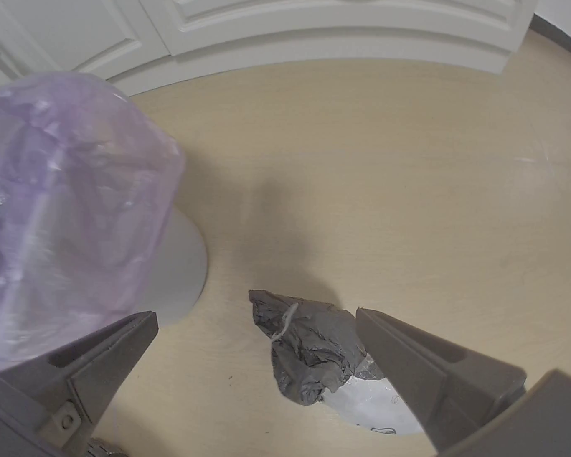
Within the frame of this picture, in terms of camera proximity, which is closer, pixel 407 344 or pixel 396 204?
pixel 407 344

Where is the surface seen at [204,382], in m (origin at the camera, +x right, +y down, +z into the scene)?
(-0.099, 0.207, 0.242)

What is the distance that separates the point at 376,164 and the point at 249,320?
279 millimetres

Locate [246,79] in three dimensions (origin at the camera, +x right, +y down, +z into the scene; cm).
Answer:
(-7.7, -32.2, 40.0)

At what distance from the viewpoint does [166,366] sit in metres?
0.25

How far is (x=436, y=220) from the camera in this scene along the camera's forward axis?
27.4 centimetres

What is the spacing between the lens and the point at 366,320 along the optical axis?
9.3cm

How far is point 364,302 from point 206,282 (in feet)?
0.67

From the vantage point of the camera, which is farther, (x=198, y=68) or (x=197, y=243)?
(x=198, y=68)

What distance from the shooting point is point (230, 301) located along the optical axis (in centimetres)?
27.2

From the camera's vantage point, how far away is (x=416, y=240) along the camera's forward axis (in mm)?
270

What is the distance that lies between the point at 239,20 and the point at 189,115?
0.719 ft

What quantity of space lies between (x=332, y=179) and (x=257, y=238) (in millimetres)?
136

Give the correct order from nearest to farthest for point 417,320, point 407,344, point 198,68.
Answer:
1. point 407,344
2. point 417,320
3. point 198,68

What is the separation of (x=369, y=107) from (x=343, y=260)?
267mm

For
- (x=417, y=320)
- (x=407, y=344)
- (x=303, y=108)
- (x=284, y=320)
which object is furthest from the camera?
(x=303, y=108)

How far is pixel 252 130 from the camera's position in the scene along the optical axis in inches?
13.88

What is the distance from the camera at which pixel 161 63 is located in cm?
36.7

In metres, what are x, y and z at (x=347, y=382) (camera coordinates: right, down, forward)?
(0.058, 0.134, 0.170)

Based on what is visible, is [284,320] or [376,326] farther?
[284,320]

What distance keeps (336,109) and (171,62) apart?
0.40 m

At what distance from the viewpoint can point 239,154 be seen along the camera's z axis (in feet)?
1.12

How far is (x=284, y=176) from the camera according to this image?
0.32 m
